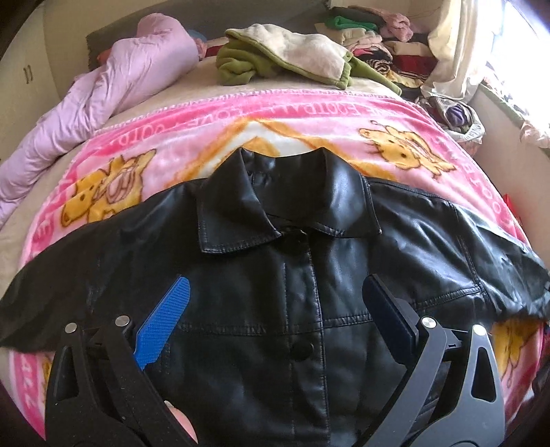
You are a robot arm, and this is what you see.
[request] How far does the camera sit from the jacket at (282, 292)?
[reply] 7.1 inches.
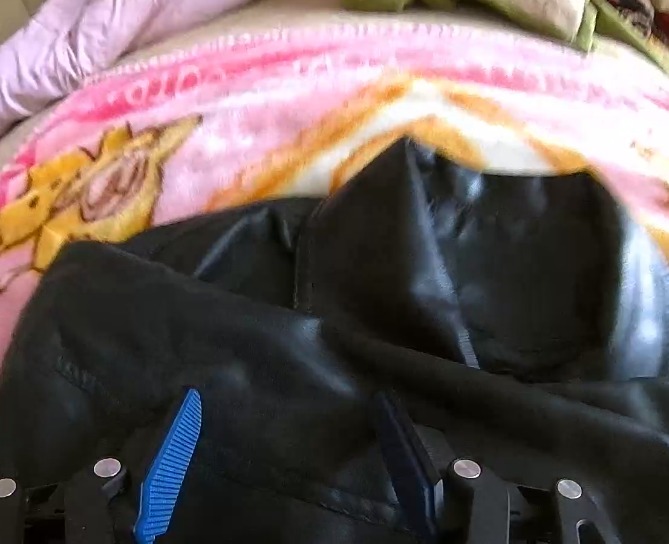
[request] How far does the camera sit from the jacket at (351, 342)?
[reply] 4.6 inches.
